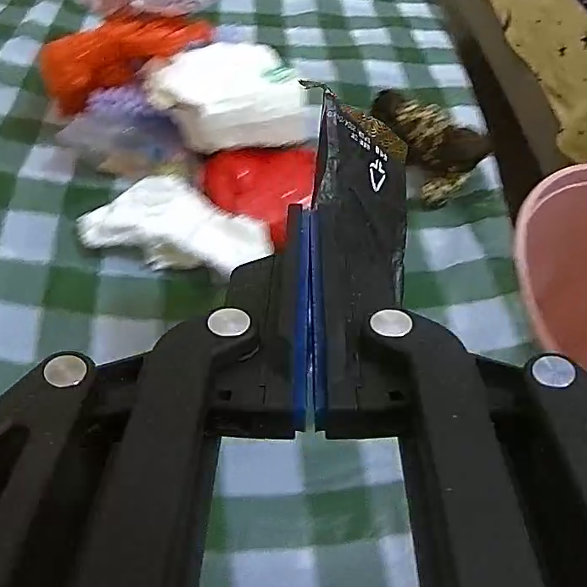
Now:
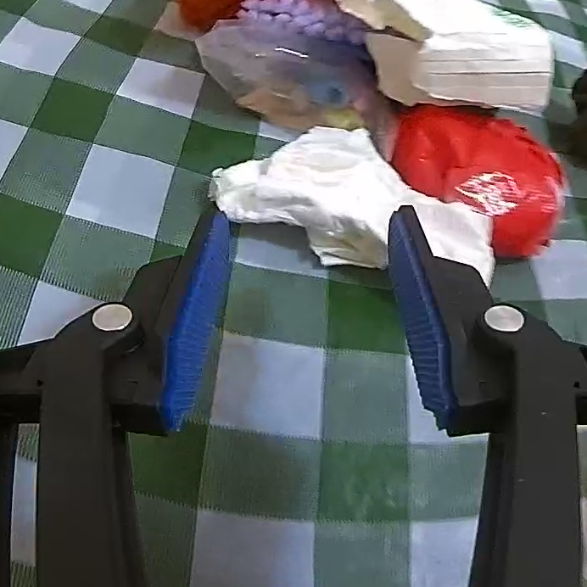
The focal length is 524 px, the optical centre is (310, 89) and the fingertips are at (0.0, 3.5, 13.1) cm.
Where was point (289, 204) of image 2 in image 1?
[125, 231]
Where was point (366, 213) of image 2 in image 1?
[179, 231]
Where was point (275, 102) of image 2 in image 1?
[124, 163]
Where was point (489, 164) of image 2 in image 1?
[274, 184]
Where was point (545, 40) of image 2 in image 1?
[298, 89]
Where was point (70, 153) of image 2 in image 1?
out of view
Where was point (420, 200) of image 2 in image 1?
[216, 218]
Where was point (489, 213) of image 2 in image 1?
[269, 220]
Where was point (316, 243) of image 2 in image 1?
[147, 255]
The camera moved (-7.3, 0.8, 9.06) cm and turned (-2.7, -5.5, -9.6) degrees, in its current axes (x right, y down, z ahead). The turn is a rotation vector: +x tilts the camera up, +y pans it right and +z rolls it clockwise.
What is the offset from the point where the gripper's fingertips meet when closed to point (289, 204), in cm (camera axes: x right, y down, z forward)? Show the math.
In image 1: (125, 231)
Lens distortion: too large to triangulate
Depth by eye ~ 17.5 cm
Right of the camera = (x - centre x) * depth / focal length = (289 - 310) * 17.5 / 524 = -0.7 cm
Down from the camera = (y - centre y) * depth / focal length = (204 - 89) * 17.5 / 524 = 3.8 cm
From the fingertips = (right, down, depth) - fingertips = (-0.7, 3.8, 17.5) - (0.0, 3.5, 13.1) = (-0.7, 0.3, 4.4) cm
Is that point where the fingertips would close? no
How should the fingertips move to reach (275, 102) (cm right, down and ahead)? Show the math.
In image 1: (124, 163)
Lens distortion: too large to triangulate
Depth by eye ~ 21.9 cm
Right of the camera = (x - centre x) * depth / focal length = (275 - 310) * 21.9 / 524 = -1.5 cm
Down from the camera = (y - centre y) * depth / focal length = (102 - 89) * 21.9 / 524 = 0.5 cm
From the fingertips = (right, down, depth) - fingertips = (-1.5, 0.5, 21.9) - (0.0, 3.5, 13.1) = (-1.5, -3.0, 8.8) cm
Is that point where the fingertips would close? no
